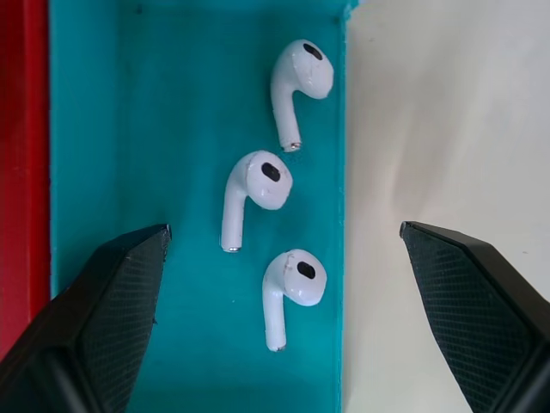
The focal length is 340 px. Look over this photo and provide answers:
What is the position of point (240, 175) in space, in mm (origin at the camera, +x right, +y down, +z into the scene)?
(-9, -10, 103)

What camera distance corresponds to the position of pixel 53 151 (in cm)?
7.6

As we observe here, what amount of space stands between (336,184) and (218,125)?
47mm

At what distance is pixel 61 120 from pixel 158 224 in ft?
0.115

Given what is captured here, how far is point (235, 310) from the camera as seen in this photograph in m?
0.122

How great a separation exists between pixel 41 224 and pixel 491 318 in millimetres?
96

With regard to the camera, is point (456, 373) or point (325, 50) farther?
point (325, 50)

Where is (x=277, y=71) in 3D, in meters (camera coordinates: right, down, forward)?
(0.002, -0.043, 0.109)

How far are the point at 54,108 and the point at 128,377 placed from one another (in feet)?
0.204

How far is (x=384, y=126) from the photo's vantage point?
0.125 meters

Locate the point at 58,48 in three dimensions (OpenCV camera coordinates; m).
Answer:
(-0.049, -0.037, 0.078)

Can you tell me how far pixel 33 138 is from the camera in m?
0.075

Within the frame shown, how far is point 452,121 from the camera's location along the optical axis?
0.128 meters

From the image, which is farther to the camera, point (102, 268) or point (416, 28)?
point (416, 28)

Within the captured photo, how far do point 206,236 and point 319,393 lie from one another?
72 millimetres

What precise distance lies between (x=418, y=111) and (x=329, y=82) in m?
0.041

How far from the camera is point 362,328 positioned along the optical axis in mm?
125

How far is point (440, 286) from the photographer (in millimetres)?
81

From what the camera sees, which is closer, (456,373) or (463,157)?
(456,373)

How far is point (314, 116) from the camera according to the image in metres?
0.120

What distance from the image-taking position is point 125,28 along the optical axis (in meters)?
0.111
